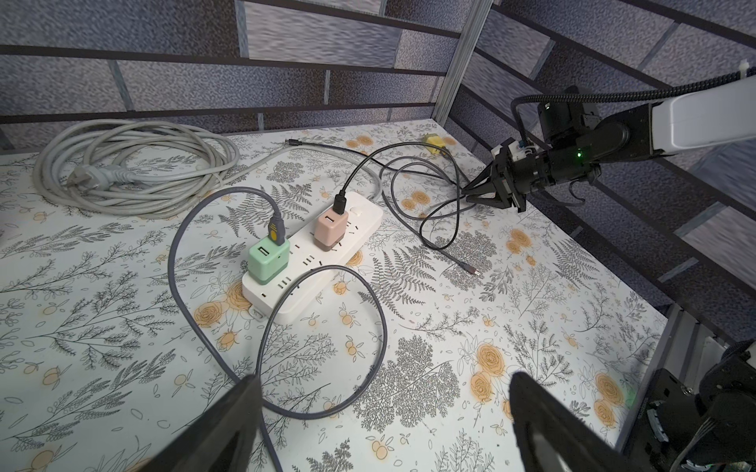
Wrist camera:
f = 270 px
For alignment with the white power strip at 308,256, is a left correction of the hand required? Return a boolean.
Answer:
True
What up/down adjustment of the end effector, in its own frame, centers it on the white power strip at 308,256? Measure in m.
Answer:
Shift 0.092 m down.
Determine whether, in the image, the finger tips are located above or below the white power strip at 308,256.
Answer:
The finger tips appear below the white power strip at 308,256 in the image.
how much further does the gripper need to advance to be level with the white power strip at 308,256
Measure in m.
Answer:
I'd say 0.234 m.
